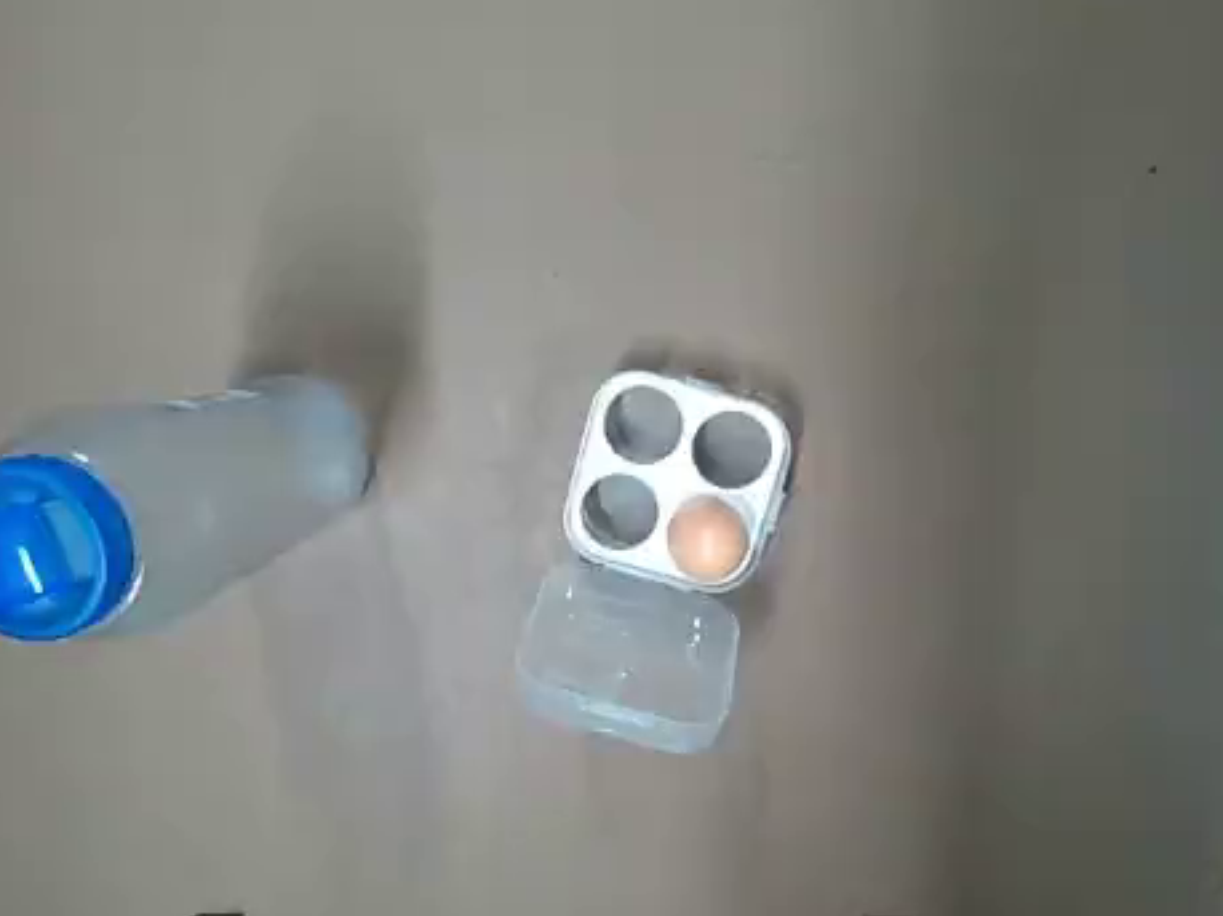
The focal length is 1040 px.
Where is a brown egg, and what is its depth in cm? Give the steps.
Location: (708, 535)
Edge pixels: (678, 510), (736, 568)
Size in pixels = √((736 − 678)² + (568 − 510)²) = 82 px
Real size ≈ 4.2 cm
Depth = focal length × real size ÷ size in pixels = 1040 × 4.2 ÷ 82 = 53.3 cm
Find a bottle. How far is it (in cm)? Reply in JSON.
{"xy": [110, 516], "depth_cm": 34.8}
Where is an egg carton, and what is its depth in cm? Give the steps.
Location: (668, 441)
Edge pixels: (577, 453), (778, 508)
Size in pixels = √((778 − 577)² + (508 − 453)²) = 208 px
Real size ≈ 10.7 cm
Depth = focal length × real size ÷ size in pixels = 1040 × 10.7 ÷ 208 = 53.5 cm
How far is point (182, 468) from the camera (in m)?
0.39
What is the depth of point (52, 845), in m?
0.65
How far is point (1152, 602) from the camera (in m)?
0.56
